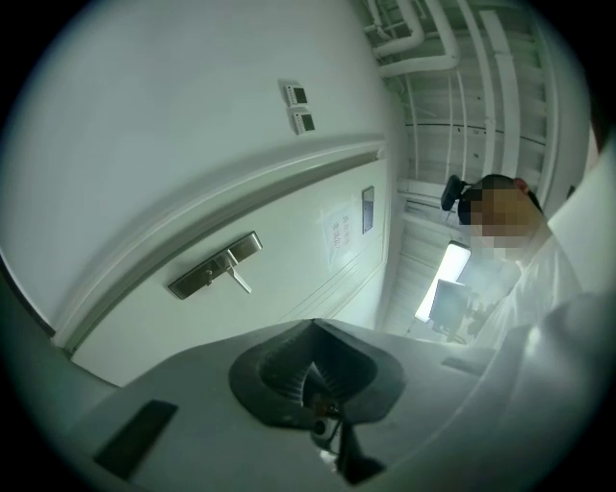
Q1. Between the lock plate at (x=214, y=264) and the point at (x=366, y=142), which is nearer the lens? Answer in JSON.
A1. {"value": "lock plate at (x=214, y=264)"}

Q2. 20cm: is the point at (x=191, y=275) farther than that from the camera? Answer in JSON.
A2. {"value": true}

